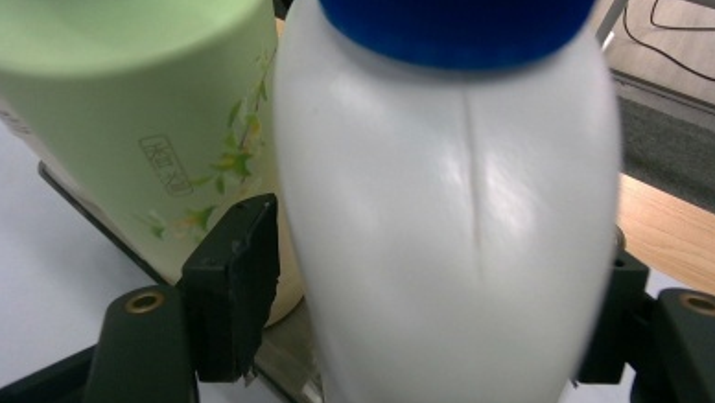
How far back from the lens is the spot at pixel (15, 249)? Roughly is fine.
Approx. 27 cm.
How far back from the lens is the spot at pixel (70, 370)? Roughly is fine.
Approx. 6 cm.
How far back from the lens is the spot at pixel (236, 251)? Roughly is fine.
Approx. 8 cm.
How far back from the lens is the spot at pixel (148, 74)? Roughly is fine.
Approx. 9 cm.
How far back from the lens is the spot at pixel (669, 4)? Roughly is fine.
Approx. 162 cm.
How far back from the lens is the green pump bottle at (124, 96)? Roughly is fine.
Approx. 9 cm.
